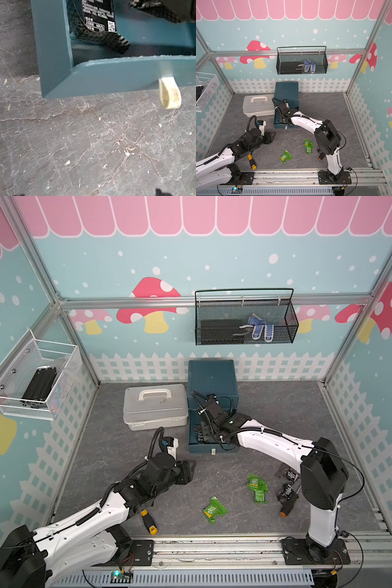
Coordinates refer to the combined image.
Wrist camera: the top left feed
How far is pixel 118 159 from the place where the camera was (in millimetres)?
246

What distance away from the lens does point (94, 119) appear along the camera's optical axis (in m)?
0.25

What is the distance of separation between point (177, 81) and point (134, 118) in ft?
0.31

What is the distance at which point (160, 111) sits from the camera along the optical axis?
11.78 inches

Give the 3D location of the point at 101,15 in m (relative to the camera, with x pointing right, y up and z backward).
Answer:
(0.002, 0.062, -0.173)

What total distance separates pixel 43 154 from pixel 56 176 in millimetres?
23

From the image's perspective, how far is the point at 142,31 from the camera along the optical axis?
21.8 cm

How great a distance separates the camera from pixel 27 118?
21.1cm

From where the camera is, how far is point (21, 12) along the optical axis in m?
0.24

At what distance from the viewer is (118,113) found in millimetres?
265

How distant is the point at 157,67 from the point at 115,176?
13.9cm

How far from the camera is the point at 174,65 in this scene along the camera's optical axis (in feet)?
0.46

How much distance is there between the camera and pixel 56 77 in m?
0.12

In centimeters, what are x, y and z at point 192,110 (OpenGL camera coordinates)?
(13.5, -1.5, -32.9)

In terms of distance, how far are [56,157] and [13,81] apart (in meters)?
0.08

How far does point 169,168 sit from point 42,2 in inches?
9.01

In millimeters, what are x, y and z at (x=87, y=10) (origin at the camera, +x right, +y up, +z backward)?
(-8, 63, -166)
